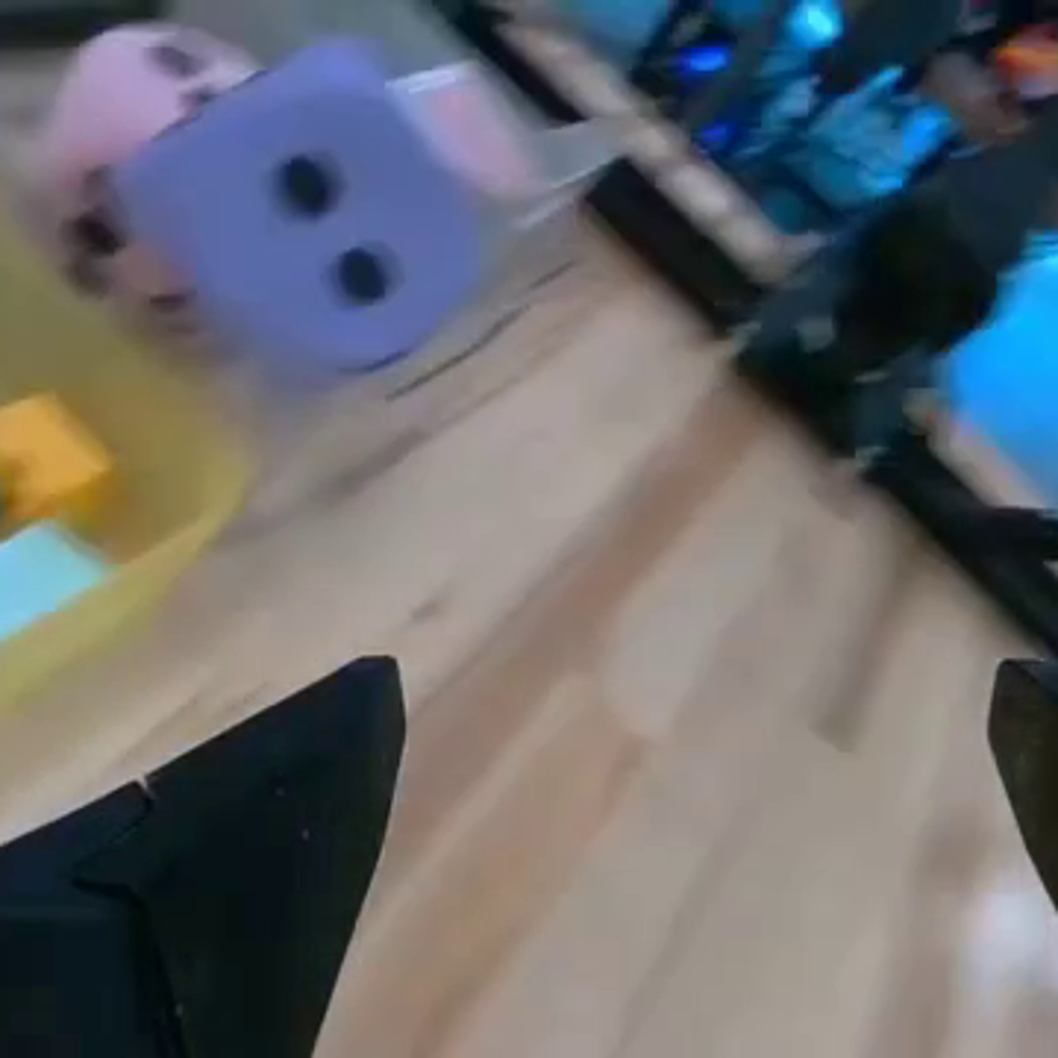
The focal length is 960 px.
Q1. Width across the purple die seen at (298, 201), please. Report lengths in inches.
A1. 3.1 in wide.

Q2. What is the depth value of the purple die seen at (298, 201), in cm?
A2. That's 25.2 cm.

